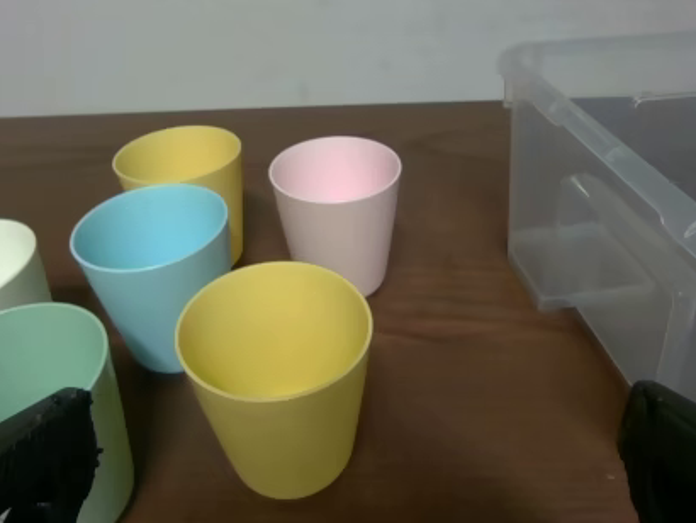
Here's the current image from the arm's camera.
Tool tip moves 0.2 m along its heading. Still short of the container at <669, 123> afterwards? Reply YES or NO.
YES

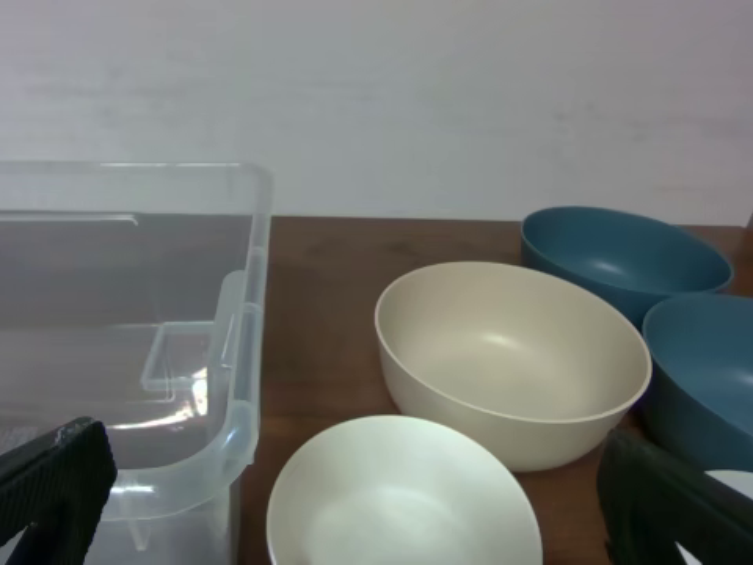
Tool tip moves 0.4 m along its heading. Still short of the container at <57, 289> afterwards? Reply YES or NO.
NO

